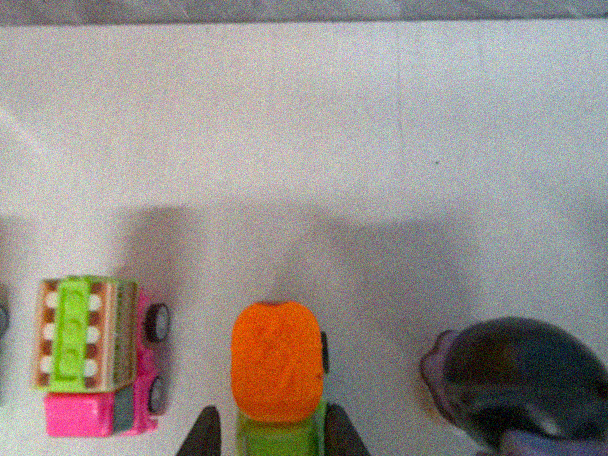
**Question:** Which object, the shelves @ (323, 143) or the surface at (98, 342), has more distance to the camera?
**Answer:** The shelves @ (323, 143).

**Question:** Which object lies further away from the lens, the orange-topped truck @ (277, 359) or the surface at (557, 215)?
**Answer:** The surface at (557, 215).

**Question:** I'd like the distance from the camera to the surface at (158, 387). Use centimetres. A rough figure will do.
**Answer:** Approximately 11 cm.

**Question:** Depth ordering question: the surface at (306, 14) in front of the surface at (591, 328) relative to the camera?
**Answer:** No.

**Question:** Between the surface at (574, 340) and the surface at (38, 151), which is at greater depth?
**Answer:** The surface at (38, 151).

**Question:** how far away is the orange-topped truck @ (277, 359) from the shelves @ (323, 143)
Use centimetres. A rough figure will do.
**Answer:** Approximately 9 cm.

